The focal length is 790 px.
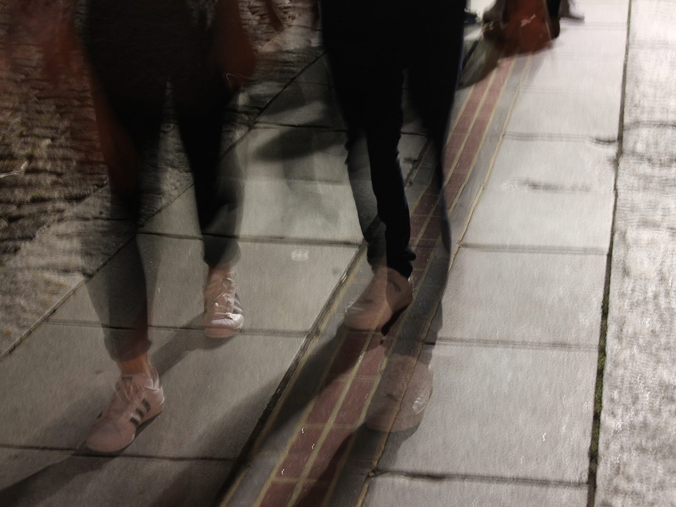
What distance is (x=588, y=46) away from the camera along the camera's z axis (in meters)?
5.27

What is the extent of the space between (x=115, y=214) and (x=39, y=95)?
9.84 ft

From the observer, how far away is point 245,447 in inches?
93.4

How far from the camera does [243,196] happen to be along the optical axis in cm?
367

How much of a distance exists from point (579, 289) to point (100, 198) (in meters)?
2.32

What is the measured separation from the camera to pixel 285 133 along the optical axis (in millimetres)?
4371

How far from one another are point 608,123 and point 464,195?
1118 mm

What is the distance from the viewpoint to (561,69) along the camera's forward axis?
4964 millimetres

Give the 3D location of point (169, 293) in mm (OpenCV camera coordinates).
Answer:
(-671, 161, 3141)

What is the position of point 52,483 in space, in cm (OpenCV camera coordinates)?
(-84, 67, 231)

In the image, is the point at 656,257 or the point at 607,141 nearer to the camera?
the point at 656,257

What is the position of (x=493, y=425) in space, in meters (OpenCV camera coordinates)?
(0.47, 0.52, 2.36)

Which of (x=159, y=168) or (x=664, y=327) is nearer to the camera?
(x=664, y=327)

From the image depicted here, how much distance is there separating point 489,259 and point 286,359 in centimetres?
97

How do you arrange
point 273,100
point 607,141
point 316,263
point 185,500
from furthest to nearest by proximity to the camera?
point 273,100, point 607,141, point 316,263, point 185,500

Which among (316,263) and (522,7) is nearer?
(522,7)

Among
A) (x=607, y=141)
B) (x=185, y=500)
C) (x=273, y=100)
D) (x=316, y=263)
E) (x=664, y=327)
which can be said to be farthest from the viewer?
(x=273, y=100)

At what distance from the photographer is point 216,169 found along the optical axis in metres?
2.65

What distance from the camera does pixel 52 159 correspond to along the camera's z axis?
14.3 ft

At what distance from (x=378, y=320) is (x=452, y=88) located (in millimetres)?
916

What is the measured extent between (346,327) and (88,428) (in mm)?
939

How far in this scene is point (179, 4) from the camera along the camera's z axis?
7.08 ft

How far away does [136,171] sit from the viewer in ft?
7.59
